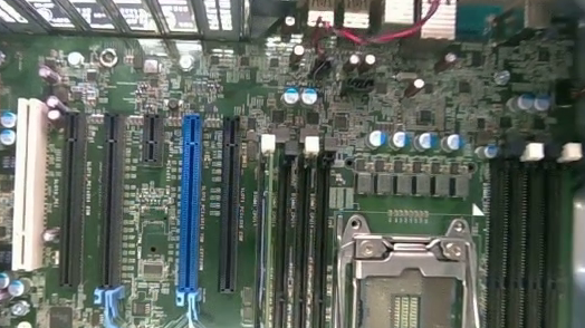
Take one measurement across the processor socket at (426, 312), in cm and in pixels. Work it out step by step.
Actual span ≈ 7.9 cm
Edge pixels: (334, 309), (478, 315)
Span in pixels = √((478 − 334)² + (315 − 309)²) = 144 px
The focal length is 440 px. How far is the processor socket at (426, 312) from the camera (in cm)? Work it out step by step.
Distance = focal length × actual span ÷ span in pixels = 440 × 7.9 ÷ 144 = 24.1 cm
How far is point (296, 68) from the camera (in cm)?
23.7
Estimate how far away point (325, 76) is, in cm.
23.8
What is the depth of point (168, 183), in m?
0.235
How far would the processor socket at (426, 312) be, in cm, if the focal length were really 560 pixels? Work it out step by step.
Distance = focal length × actual span ÷ span in pixels = 560 × 7.9 ÷ 144 = 30.7 cm
